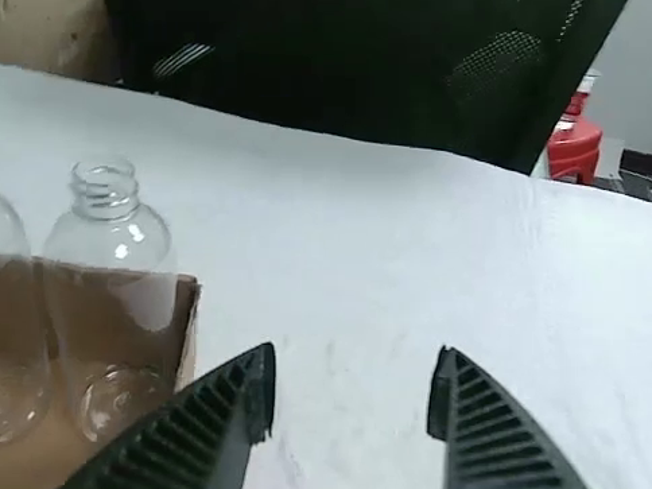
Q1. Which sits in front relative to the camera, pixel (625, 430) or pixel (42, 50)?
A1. Pixel (625, 430)

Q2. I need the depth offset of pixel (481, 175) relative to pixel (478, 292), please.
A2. 10.2 cm

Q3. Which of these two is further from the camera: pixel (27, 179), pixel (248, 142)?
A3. Pixel (248, 142)

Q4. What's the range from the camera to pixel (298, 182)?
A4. 40.0 cm

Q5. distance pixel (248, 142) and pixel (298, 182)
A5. 5.9 cm

